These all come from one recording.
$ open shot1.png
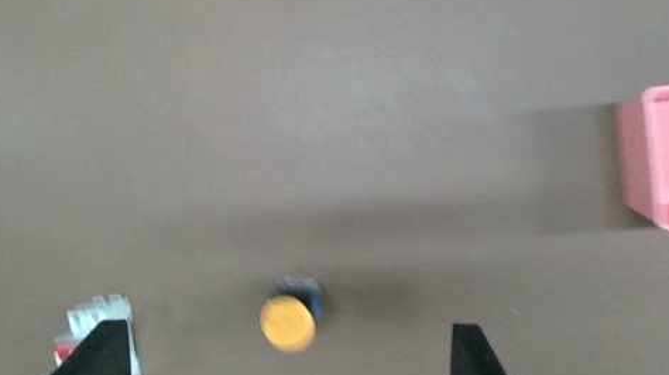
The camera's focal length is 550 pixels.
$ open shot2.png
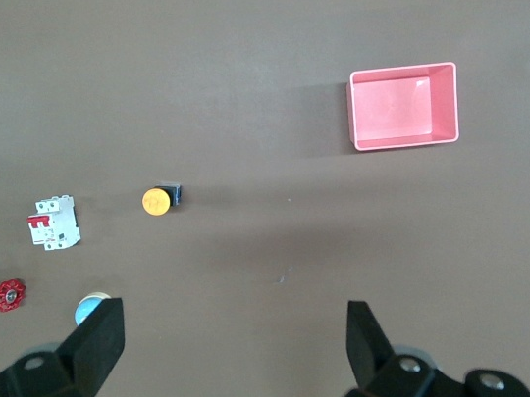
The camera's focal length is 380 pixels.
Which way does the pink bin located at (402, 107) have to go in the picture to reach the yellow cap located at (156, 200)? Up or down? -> Down.
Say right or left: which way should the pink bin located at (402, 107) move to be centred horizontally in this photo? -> Left.
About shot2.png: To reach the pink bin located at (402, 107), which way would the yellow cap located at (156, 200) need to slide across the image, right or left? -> Right.
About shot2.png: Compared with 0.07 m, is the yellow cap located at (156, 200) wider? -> No.
